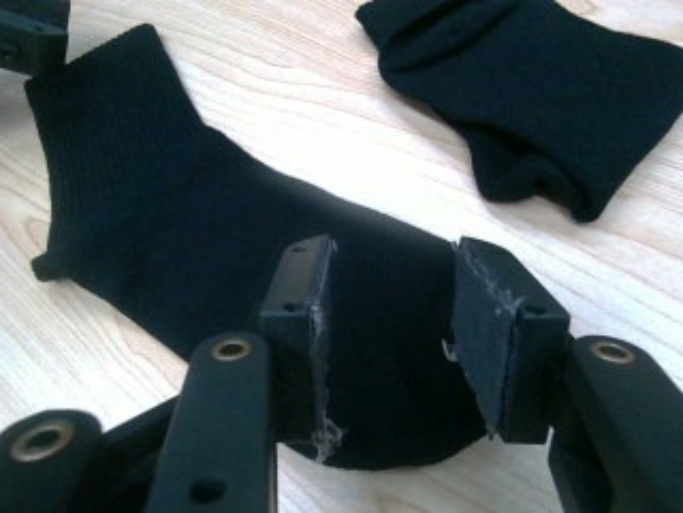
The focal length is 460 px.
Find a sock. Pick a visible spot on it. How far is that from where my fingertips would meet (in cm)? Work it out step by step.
Where the fingertips would meet: at (383, 291), depth ≈ 11.2 cm
Sock: at (562, 92), depth ≈ 17.3 cm
Forward = object depth - fingertip depth = 17.3 - 11.2 = 6.1 cm
Right of the fingertips ≈ 7.2 cm
Down from the fingertips ≈ -7.0 cm
Straight-line distance = sqrt(forward^2 + right^2 + down^2) = sqrt(6.1^2 + 7.2^2 + (-7.0)^2) = 11.7 cm
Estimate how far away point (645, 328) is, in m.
0.140
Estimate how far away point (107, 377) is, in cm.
16.1
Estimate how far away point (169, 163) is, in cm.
20.1
